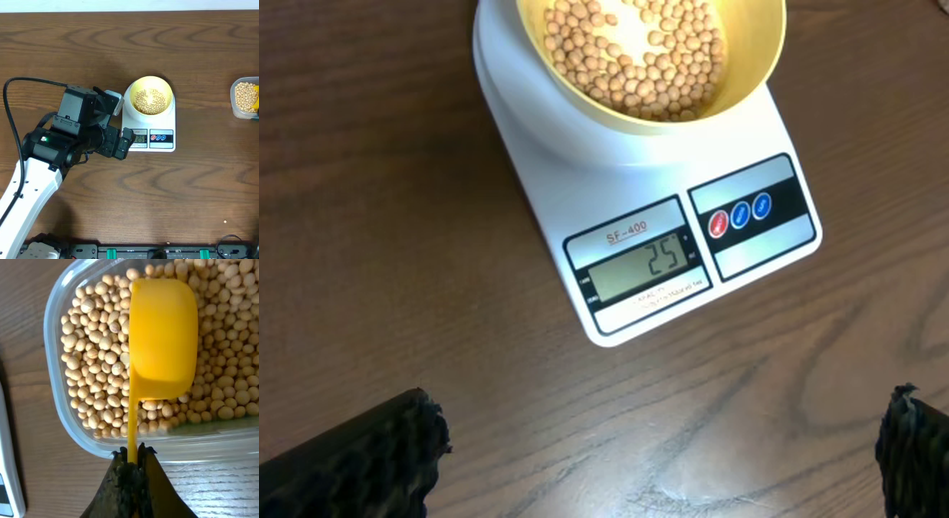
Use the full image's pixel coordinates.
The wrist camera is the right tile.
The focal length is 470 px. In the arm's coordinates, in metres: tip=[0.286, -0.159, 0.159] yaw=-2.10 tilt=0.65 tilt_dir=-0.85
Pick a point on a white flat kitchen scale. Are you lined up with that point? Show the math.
White flat kitchen scale: at (535, 171)
Where the gripper would land if it went straight down: (590, 365)
Gap right in the picture ≈ -0.033 m
Gap up in the picture ≈ 0.098 m
Picture right, in the arm's axes = (cos(yaw), sin(yaw)) = (cos(-2.10), sin(-2.10)) = (-0.505, -0.863)
Picture up, in the arm's axes = (-sin(yaw), cos(yaw)) = (0.863, -0.505)
Move = gap right * picture right + gap up * picture up = -0.033 * (-0.505, -0.863) + 0.098 * (0.863, -0.505) = (0.101, -0.021) m
Target = tip + move = (0.286, -0.159) + (0.101, -0.021) = (0.387, -0.180) m
Length of the move = sqrt(0.101^2 + (-0.021)^2) = 0.103 m
Lined up (within 0.02 m)? 0.103 >= 0.02, so no
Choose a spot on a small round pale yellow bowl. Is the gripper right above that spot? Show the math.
Small round pale yellow bowl: at (767, 58)
Where the gripper would land if it went straight down: (590, 365)
Gap right in the picture ≈ 0.067 m
Gap up in the picture ≈ 0.141 m
Picture right, in the arm's axes = (cos(yaw), sin(yaw)) = (cos(-2.10), sin(-2.10)) = (-0.505, -0.863)
Picture up, in the arm's axes = (-sin(yaw), cos(yaw)) = (0.863, -0.505)
Move = gap right * picture right + gap up * picture up = 0.067 * (-0.505, -0.863) + 0.141 * (0.863, -0.505) = (0.088, -0.129) m
Target = tip + move = (0.286, -0.159) + (0.088, -0.129) = (0.374, -0.288) m
Length of the move = sqrt(0.088^2 + (-0.129)^2) = 0.156 m
Lined up (within 0.02 m)? 0.156 >= 0.02, so no
